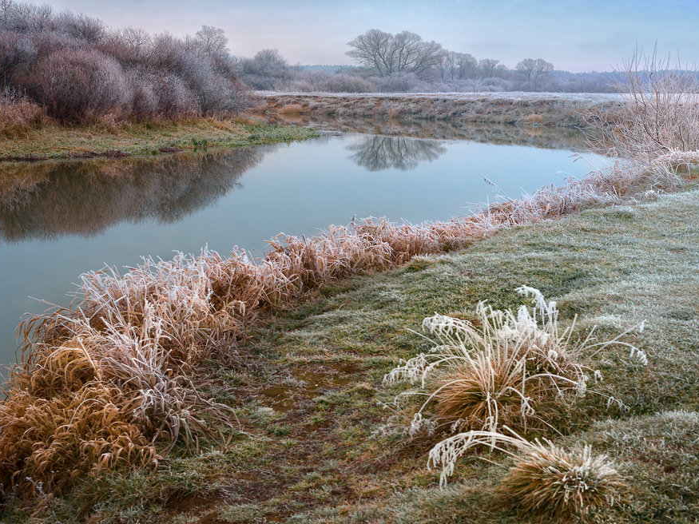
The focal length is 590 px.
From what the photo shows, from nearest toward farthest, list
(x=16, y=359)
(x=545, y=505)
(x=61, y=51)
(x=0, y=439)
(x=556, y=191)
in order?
(x=545, y=505)
(x=0, y=439)
(x=16, y=359)
(x=556, y=191)
(x=61, y=51)

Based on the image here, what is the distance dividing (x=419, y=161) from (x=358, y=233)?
10.5m

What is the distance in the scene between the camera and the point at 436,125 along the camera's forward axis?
29.6 meters

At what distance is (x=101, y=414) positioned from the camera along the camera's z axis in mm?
3564

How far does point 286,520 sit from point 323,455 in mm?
577

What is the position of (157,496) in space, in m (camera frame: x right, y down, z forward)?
(-0.94, 1.16, 3.02)

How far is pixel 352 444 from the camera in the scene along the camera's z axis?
3.17 metres

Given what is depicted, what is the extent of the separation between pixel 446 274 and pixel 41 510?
362 cm

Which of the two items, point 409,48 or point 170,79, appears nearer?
point 170,79

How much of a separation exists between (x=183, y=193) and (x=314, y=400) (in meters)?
9.26

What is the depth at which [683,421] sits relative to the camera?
231 cm

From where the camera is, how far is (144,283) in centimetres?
521

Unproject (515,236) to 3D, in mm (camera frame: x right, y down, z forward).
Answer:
(1962, -306, 6867)

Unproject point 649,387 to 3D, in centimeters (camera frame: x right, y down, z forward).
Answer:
(146, 61, 278)

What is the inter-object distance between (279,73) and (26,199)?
45294mm

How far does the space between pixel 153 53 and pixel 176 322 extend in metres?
21.1

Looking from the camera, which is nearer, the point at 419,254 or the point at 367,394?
the point at 367,394

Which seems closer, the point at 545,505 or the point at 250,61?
the point at 545,505

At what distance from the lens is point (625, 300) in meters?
4.07

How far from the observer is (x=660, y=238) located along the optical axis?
6.10 meters

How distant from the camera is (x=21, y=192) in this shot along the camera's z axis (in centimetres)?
1153

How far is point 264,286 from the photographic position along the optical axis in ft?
18.7

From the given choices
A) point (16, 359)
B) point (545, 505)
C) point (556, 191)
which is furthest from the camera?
point (556, 191)
